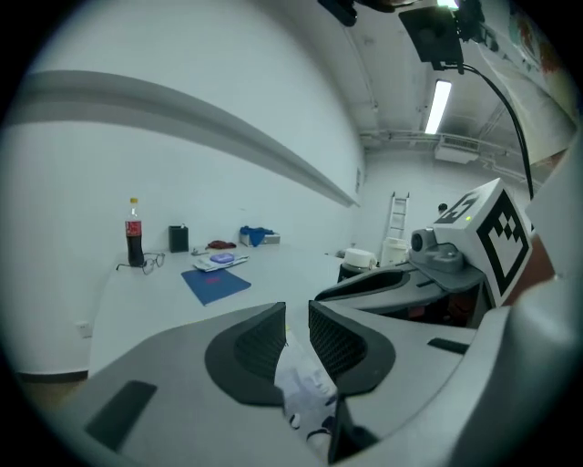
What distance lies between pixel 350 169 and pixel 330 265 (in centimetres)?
220.3

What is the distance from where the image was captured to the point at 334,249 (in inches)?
101.04

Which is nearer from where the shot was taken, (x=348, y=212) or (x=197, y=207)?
(x=197, y=207)

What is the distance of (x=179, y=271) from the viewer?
0.39 meters

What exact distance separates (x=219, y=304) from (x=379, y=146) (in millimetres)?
4204

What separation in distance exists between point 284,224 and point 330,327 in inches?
49.14

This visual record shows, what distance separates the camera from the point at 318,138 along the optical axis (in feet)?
4.13

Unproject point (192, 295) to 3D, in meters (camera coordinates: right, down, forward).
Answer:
(-0.268, 0.163, 0.296)

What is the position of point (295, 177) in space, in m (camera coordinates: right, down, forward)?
(0.012, -0.563, 1.330)

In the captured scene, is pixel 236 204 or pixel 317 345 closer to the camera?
pixel 317 345

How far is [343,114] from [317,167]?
4.637ft

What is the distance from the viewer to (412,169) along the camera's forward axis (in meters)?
2.58

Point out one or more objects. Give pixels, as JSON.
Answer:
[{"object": "cover", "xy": [304, 388]}]

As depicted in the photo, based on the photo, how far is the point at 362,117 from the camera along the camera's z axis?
2043 mm

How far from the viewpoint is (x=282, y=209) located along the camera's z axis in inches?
49.51

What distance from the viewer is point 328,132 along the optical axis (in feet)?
4.63

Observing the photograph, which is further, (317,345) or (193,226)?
(193,226)

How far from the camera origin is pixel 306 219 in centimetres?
160.4
